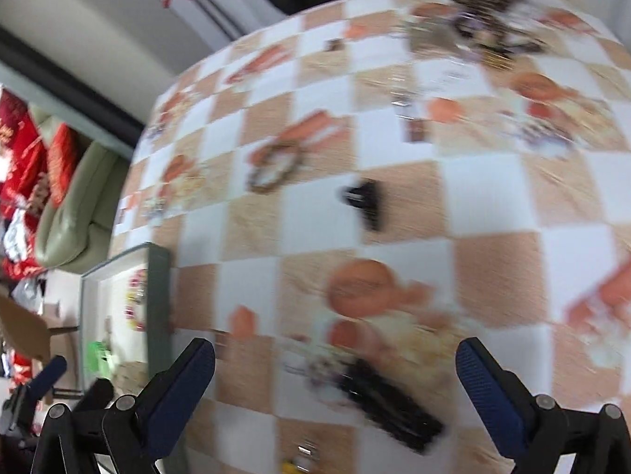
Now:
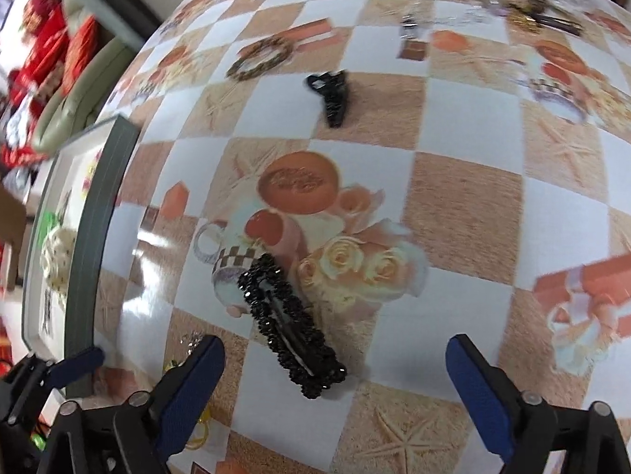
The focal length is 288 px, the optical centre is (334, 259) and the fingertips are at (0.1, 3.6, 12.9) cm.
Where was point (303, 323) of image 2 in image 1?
[401, 401]
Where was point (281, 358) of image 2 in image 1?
[391, 432]
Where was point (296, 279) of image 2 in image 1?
[385, 370]
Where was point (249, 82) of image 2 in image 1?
[272, 194]
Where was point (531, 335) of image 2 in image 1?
[572, 354]
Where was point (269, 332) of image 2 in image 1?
[376, 417]
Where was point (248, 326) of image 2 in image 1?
[353, 415]
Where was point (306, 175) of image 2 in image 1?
[365, 281]
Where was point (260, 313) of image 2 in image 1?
[364, 404]
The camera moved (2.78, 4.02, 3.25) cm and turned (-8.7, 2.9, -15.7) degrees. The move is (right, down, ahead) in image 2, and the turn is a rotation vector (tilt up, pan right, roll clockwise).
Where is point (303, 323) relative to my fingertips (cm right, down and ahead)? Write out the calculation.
In image 1: (401, 401)
Lens distortion: too large to triangulate
Depth ~ 14.1 cm
Right of the camera = (x - centre x) * depth / focal length = (303 - 334) * 14.1 / 288 = -1.5 cm
Down from the camera = (y - centre y) * depth / focal length = (323 - 259) * 14.1 / 288 = 3.1 cm
From the fingertips = (right, down, depth) - fingertips = (-1.5, 3.1, 14.1) - (0.1, 3.6, 12.9) = (-1.6, -0.5, 1.2) cm
Between the fingers? maybe
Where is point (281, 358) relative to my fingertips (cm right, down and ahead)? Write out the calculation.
In image 1: (391, 432)
Lens distortion: too large to triangulate
Depth ~ 14.1 cm
Right of the camera ~ -2.7 cm
Down from the camera ~ 5.1 cm
From the fingertips = (right, down, depth) - fingertips = (-2.7, 5.1, 14.1) - (0.1, 3.6, 12.9) = (-2.8, 1.5, 1.2) cm
Between the fingers? maybe
